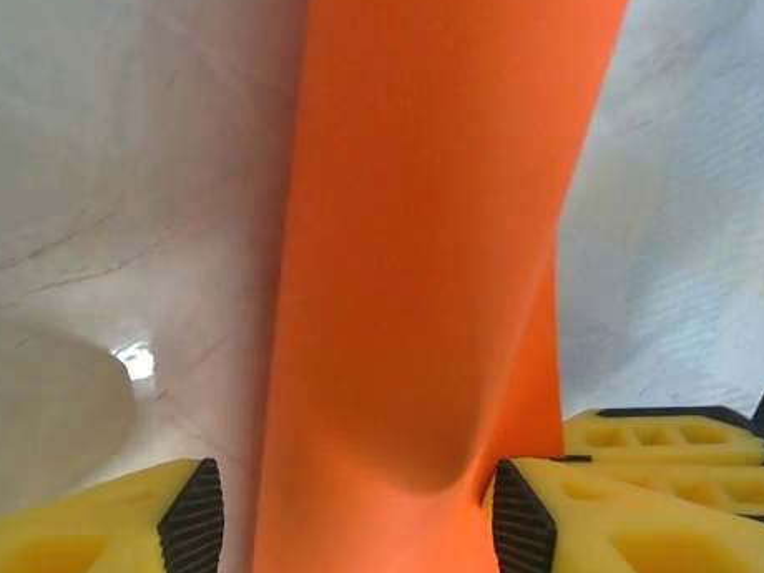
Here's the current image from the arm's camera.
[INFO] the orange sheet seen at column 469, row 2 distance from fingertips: 7 centimetres
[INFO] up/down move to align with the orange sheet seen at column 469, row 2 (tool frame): up: 6 centimetres
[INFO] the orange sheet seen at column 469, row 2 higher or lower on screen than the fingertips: higher
